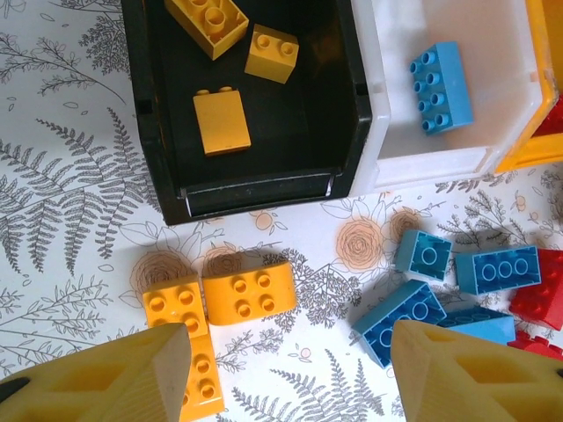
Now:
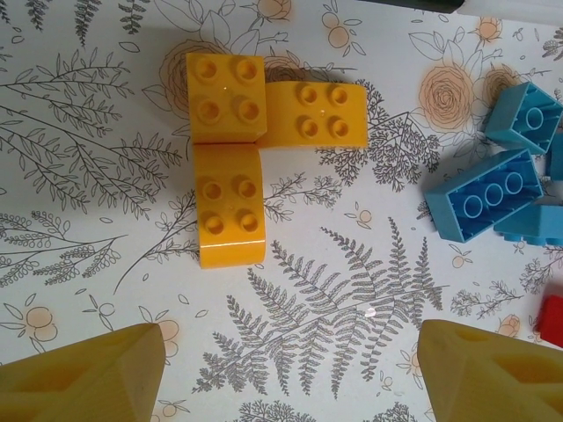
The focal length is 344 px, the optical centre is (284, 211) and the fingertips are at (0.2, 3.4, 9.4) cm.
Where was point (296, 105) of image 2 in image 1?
[233, 294]
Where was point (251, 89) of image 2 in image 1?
[192, 307]
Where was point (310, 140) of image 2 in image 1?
[245, 319]
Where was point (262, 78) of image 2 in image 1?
[198, 296]
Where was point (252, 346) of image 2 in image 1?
out of view
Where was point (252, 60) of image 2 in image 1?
[190, 288]
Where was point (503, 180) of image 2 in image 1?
[410, 311]
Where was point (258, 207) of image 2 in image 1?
[213, 375]
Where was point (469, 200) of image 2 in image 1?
[383, 333]
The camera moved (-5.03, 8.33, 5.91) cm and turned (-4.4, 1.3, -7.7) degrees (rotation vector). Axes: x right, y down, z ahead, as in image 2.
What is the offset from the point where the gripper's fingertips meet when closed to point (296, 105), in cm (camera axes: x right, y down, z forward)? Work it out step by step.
Match in image 1: (233, 294)
Lens distortion: small
Without the rotation = (233, 294) rotated by (4.4, -1.3, 7.7) degrees = (217, 259)
Parallax in y = 259 - 105 = 154 px
Pixels from centre = 259 - 211 = 48 px
Depth = (focal length * move down - pixels from centre * move ahead) / parallax = (344 * 8.33 - 48 * 5.91) / 154 = (2865.52 - 283.68) / 154 = 2581.84 / 154 = 16.8 cm
Right of the camera = (x - centre x) * depth / focal length = (296 - 284) * 16.8 / 344 = 0.6 cm
Down from the camera = (y - centre y) * depth / focal length = (105 - 211) * 16.8 / 344 = -5.2 cm
Offset = (right, down, depth) - fingertips = (0.6, -5.2, 16.8) - (0.2, 3.4, 9.4) = (0.4, -8.6, 7.4) cm
Is that point where the fingertips would close? no
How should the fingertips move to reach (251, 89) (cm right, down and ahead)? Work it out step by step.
Match in image 1: (192, 307)
Lens distortion: small
Without the rotation = (192, 307) rotated by (4.4, -1.3, 7.7) degrees = (175, 266)
Parallax in y = 266 - 89 = 177 px
Pixels from centre = 266 - 211 = 55 px
Depth = (focal length * move down - pixels from centre * move ahead) / parallax = (344 * 8.33 - 55 * 5.91) / 177 = (2865.52 - 325.05) / 177 = 2540.47 / 177 = 14.4 cm
Right of the camera = (x - centre x) * depth / focal length = (251 - 284) * 14.4 / 344 = -1.4 cm
Down from the camera = (y - centre y) * depth / focal length = (89 - 211) * 14.4 / 344 = -5.1 cm
Offset = (right, down, depth) - fingertips = (-1.4, -5.1, 14.4) - (0.2, 3.4, 9.4) = (-1.6, -8.5, 5.0) cm
Is that point where the fingertips would close? no
